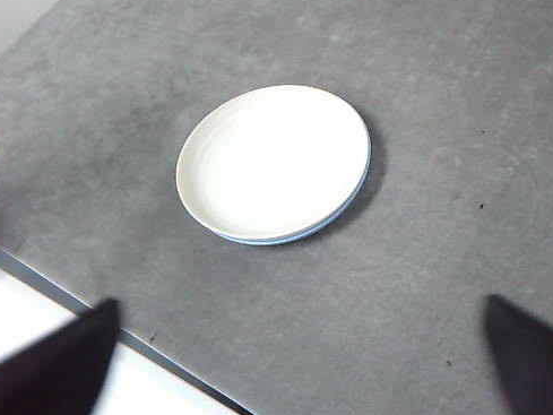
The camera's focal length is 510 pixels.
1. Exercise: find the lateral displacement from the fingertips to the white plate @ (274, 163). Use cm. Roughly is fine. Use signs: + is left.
3
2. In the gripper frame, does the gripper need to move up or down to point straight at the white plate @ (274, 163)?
down
